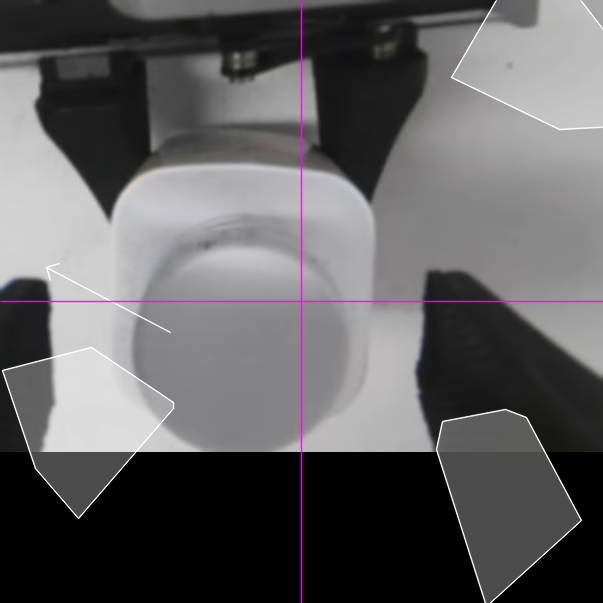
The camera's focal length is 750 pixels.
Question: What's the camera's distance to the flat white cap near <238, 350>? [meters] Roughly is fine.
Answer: 0.13

